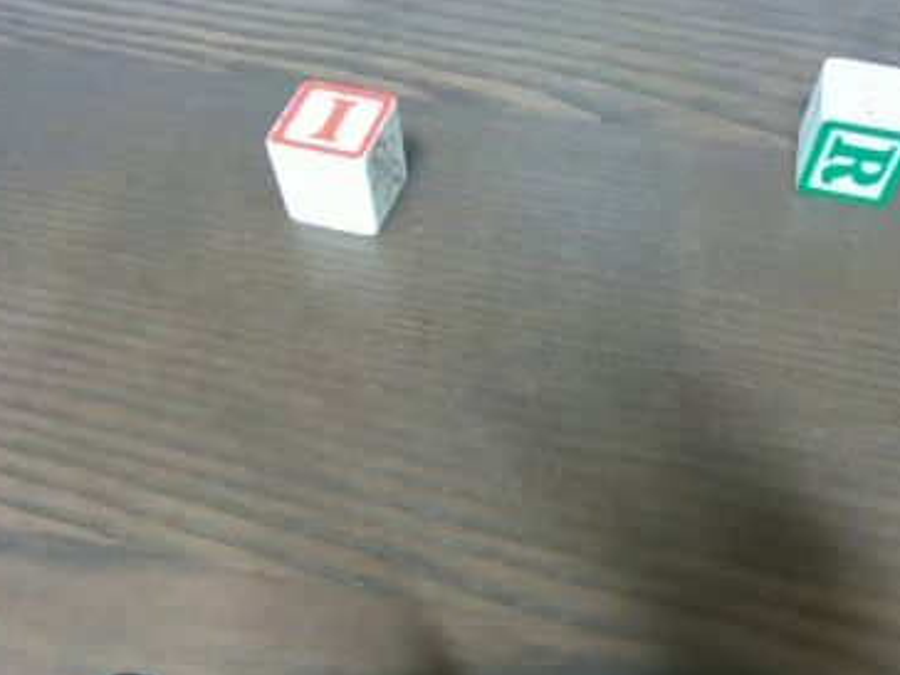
Query: If a laser dot intended for the block @ (337, 152) fell on the cube @ (859, 137), would the dot be off to the right or left of where it should be?
Result: Right
Query: If this photo were rotated 90 degrees clockwise, would the cube @ (859, 137) be above or below the block @ (337, 152)?
Result: Below
